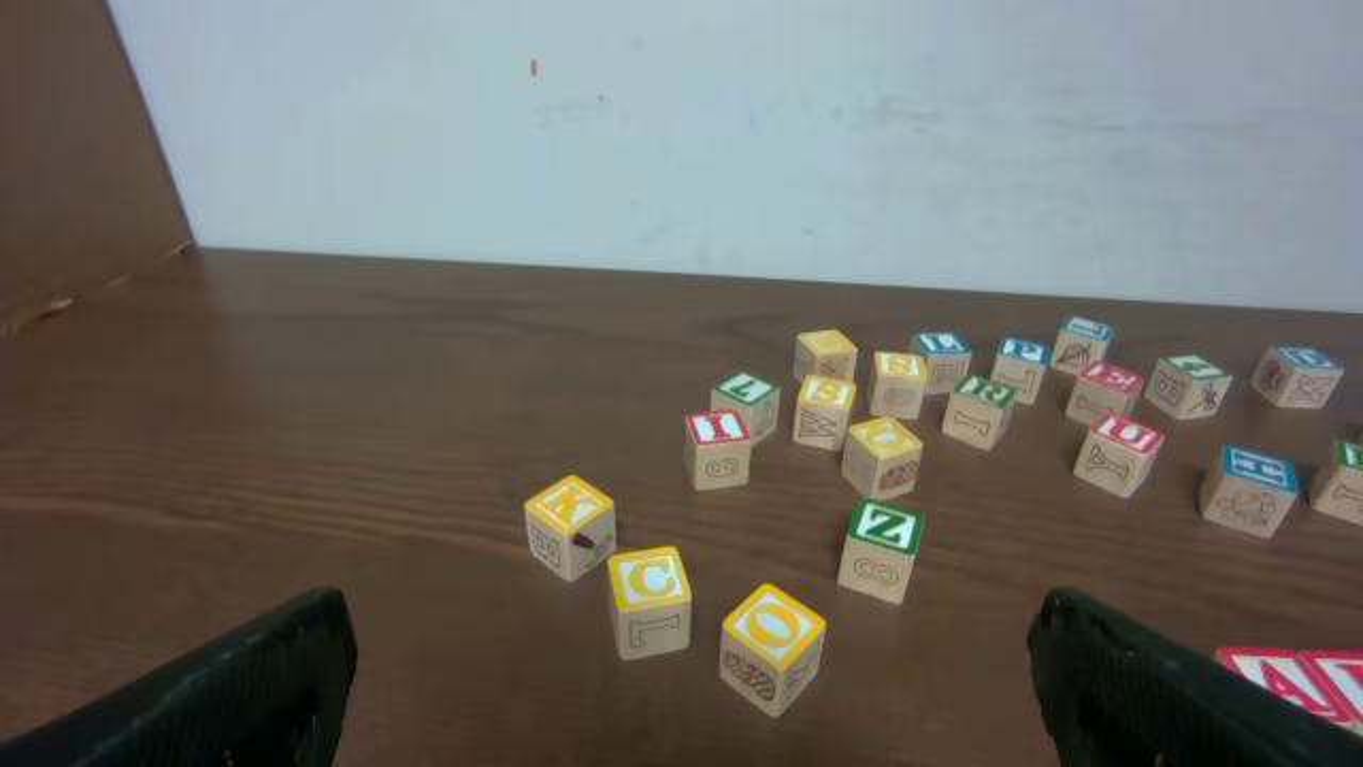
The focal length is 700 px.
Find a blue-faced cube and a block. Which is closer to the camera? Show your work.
Blue-faced cube: pixel (1251, 478), depth ≈ 33.8 cm
Block: pixel (774, 627), depth ≈ 25.8 cm
Compare the depths: 25.8 < 33.8
Closer to the camera: block
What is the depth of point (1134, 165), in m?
0.539
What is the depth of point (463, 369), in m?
0.472
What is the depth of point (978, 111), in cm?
53.2
